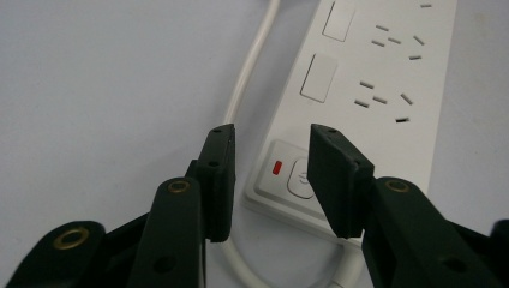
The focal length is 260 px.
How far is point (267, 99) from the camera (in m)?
0.165
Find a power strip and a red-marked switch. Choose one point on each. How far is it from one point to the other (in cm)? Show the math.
Power strip: pixel (365, 88), depth ~ 14.2 cm
Red-marked switch: pixel (277, 165), depth ~ 12.4 cm
Difference across the image ~ 6.4 cm
Depth difference = 14.2 - 12.4 = 1.8 cm
Total distance = sqrt(difference across the image**2 + depth difference**2) = sqrt(6.4**2 + 1.8**2) = 6.6 cm
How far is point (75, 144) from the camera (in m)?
0.149
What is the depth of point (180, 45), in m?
0.174
